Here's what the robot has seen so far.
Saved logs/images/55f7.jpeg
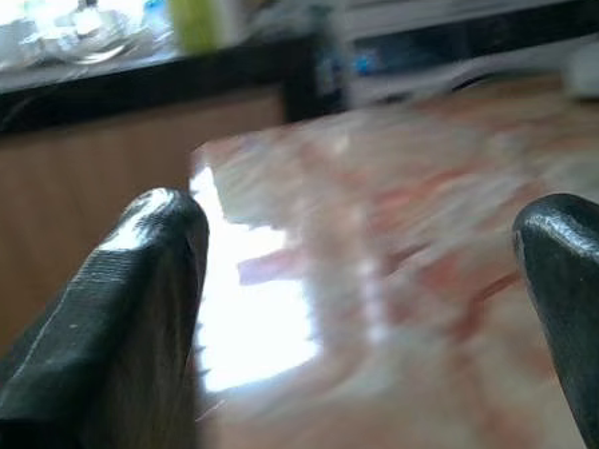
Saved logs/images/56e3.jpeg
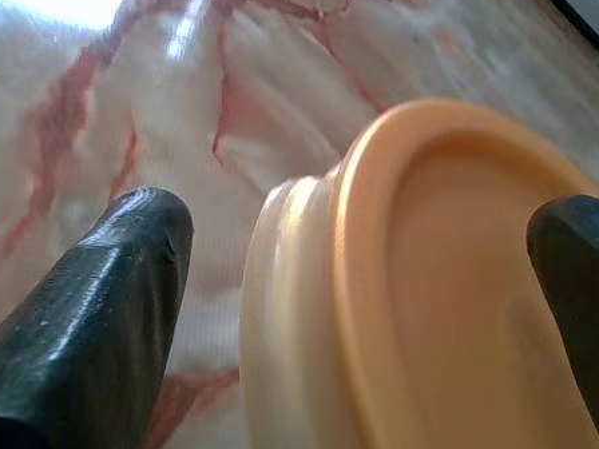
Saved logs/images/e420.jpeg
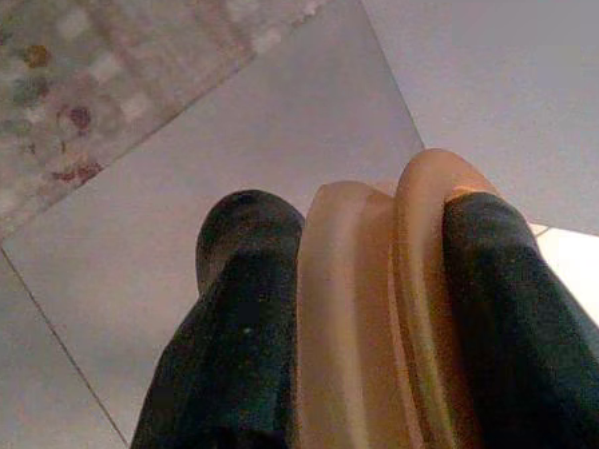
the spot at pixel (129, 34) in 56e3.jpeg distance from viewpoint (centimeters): 17.2
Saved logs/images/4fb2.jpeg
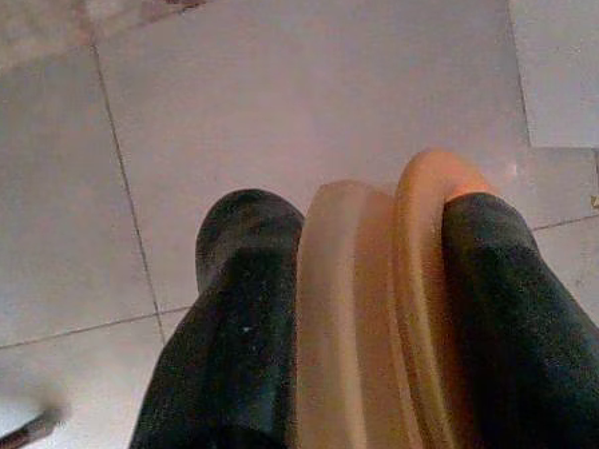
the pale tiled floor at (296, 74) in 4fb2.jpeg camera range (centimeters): 64.5
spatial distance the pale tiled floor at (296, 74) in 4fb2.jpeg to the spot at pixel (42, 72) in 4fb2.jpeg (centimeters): 29.7
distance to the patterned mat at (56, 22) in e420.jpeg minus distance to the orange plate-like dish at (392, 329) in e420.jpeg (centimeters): 51.9
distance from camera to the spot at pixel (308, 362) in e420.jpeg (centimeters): 6.6
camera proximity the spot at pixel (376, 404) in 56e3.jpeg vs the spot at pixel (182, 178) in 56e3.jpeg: spot at pixel (376, 404) in 56e3.jpeg
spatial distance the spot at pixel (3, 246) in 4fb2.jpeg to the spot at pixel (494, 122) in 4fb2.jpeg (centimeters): 61.6
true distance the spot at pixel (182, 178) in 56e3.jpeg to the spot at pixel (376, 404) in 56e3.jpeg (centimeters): 9.8
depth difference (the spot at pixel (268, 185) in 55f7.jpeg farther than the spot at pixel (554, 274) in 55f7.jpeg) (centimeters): 50.4
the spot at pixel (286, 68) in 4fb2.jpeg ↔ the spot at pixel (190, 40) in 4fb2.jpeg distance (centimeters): 11.8
